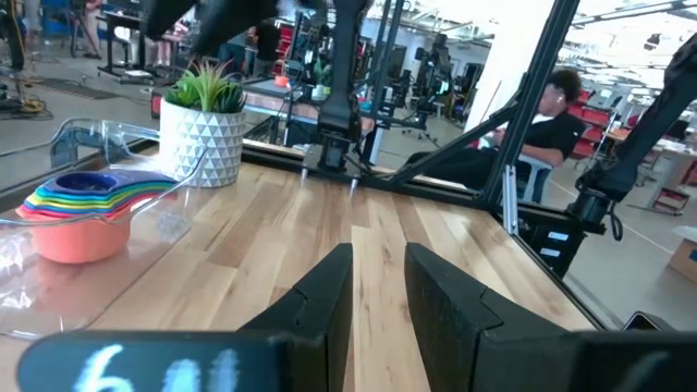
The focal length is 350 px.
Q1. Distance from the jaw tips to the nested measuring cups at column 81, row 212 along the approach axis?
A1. approx. 8.0 in

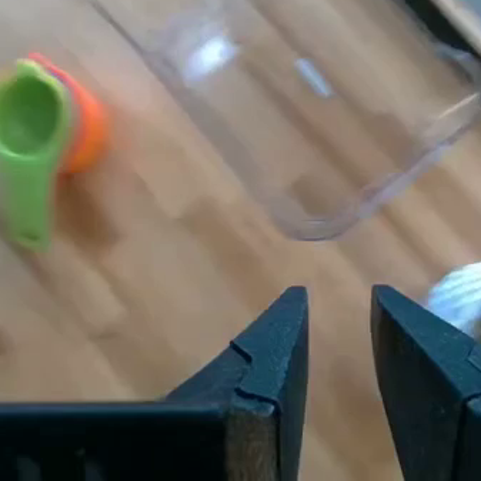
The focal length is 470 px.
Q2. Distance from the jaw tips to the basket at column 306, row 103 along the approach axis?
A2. approx. 13.0 in

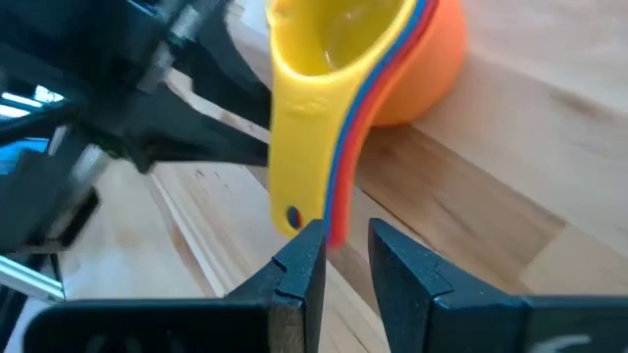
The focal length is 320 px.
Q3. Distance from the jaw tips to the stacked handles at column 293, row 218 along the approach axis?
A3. approx. 1.0 in

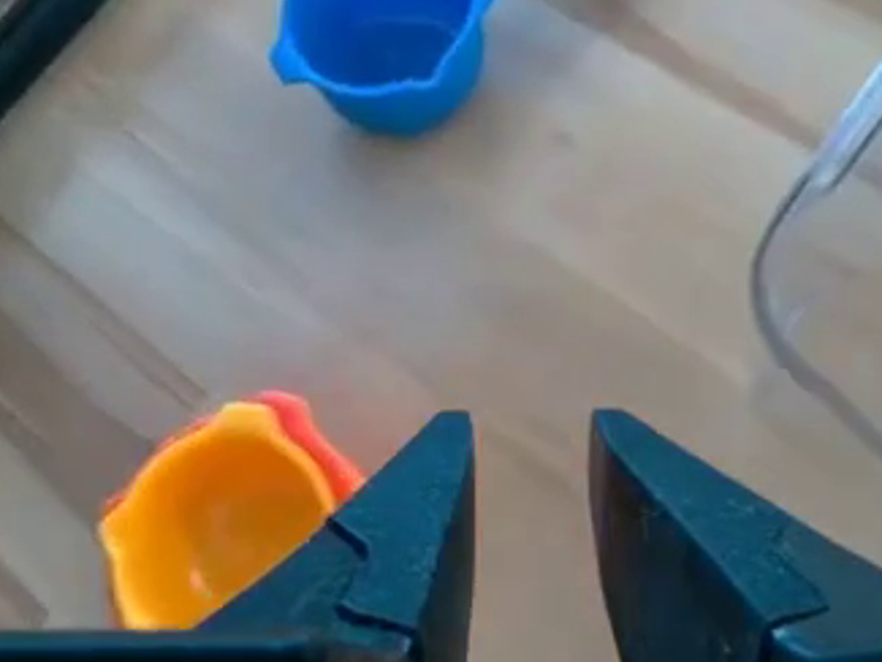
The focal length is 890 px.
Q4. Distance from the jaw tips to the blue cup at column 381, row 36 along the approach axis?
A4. approx. 11.3 in

